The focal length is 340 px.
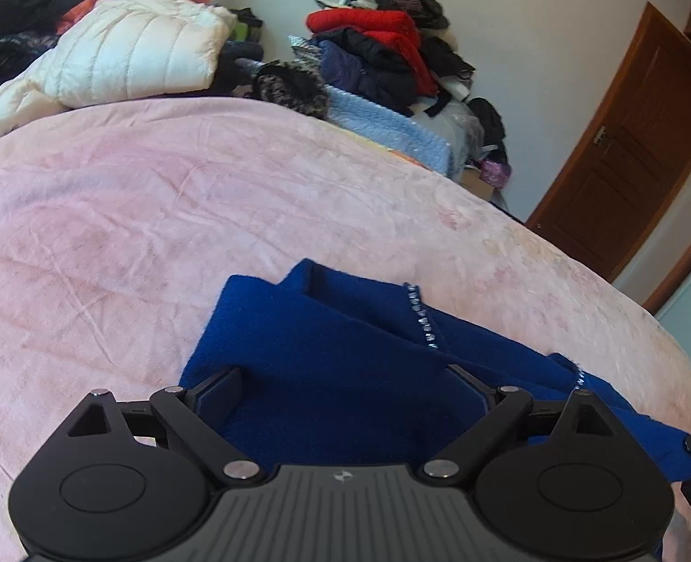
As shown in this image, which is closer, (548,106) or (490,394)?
(490,394)

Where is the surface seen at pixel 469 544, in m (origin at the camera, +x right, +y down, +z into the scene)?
(0.019, 0.041, 0.039)

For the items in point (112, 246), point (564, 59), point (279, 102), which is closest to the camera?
point (112, 246)

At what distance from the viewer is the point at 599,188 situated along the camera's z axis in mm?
1706

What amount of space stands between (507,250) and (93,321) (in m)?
0.45

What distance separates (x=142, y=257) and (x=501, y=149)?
195.6cm

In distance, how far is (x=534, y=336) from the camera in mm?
298

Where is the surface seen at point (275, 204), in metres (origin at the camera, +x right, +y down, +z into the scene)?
(-0.060, -0.066, 0.288)

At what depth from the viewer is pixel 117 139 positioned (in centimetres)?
28.4

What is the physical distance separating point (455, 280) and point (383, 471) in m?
0.27

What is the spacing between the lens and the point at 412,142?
2.347ft

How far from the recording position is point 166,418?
77 millimetres

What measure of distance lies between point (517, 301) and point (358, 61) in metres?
1.35

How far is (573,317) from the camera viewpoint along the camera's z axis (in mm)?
368

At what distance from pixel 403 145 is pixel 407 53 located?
37.36 inches

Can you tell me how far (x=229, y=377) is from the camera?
0.415ft

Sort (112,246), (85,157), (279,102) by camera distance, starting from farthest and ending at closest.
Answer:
(279,102) > (85,157) > (112,246)

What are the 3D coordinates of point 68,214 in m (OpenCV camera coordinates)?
(-0.206, -0.051, 0.191)

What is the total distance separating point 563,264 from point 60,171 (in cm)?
67.4

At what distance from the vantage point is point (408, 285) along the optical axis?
9.93 inches

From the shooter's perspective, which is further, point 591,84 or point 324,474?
point 591,84

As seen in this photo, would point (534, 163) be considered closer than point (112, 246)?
No

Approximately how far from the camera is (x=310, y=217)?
29.3cm
